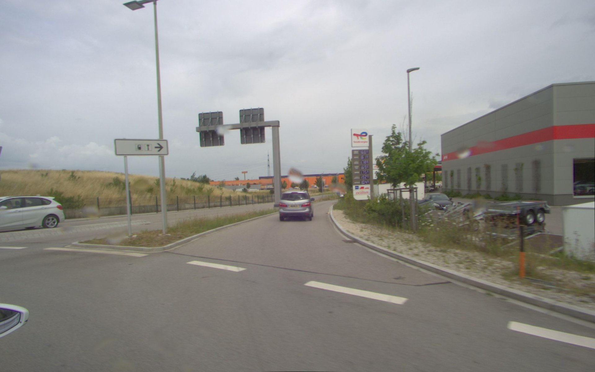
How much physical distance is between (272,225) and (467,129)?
34.4 meters

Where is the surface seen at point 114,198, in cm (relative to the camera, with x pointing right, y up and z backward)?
(-1926, -72, -3188)

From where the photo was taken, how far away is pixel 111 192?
33858 mm

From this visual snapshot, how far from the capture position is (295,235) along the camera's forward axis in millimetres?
10463

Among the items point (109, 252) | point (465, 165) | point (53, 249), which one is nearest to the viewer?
point (109, 252)

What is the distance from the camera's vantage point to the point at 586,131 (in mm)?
22990

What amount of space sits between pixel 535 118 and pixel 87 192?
42160mm

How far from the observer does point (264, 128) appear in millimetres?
27254

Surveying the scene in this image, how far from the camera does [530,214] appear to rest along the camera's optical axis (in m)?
12.2

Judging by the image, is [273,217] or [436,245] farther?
[273,217]

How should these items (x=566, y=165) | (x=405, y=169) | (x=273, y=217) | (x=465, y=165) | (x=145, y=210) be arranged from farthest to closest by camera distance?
(x=465, y=165)
(x=145, y=210)
(x=566, y=165)
(x=273, y=217)
(x=405, y=169)

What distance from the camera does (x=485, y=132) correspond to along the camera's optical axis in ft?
112

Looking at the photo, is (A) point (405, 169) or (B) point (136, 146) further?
(A) point (405, 169)

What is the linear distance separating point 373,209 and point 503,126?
20817 mm

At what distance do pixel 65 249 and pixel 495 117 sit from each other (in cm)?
3669

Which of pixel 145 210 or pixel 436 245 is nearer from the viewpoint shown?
pixel 436 245

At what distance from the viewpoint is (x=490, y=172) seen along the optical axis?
108 ft

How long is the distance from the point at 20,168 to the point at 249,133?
37.9m

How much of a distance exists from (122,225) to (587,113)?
3226cm

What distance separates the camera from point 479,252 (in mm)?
7756

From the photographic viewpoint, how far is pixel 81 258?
7.16 m

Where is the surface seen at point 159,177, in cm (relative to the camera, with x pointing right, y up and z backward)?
(-2547, 245, -5615)

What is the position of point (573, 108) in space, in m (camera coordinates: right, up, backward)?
(20.82, 6.06, -23.02)
